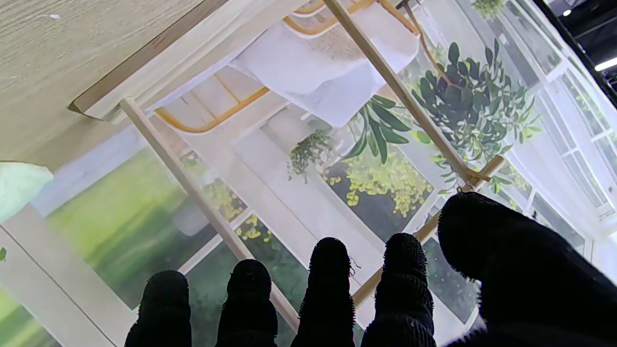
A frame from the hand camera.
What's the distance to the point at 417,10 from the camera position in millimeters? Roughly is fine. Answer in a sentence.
I'd estimate 691 mm.

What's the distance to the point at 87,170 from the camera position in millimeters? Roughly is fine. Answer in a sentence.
I'd estimate 486 mm.

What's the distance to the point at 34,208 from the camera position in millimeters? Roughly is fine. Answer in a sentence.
I'd estimate 460 mm.

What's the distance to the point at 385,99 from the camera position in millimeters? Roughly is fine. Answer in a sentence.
I'd estimate 663 mm.

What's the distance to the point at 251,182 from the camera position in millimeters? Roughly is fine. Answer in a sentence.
I'd estimate 535 mm.

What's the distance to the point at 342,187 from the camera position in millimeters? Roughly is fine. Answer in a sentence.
I'd estimate 577 mm.

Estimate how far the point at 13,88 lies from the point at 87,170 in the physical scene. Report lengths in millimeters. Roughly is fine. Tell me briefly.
Roughly 241 mm.

